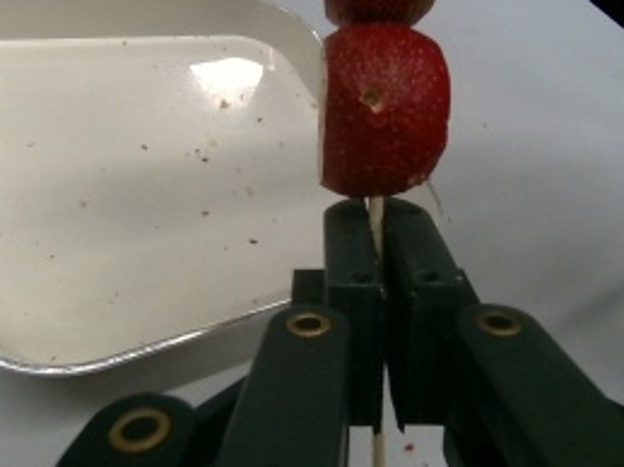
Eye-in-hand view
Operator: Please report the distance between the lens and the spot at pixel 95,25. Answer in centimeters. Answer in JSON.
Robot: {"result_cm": 20.6}
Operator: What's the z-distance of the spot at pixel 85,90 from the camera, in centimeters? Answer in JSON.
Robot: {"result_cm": 18.9}
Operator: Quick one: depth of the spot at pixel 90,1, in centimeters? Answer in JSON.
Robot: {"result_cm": 20.0}
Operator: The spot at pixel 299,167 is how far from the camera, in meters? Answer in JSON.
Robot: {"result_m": 0.198}
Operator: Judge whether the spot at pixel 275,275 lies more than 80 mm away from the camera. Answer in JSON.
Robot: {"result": true}
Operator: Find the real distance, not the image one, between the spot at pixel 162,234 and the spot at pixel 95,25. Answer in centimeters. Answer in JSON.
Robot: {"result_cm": 10.2}
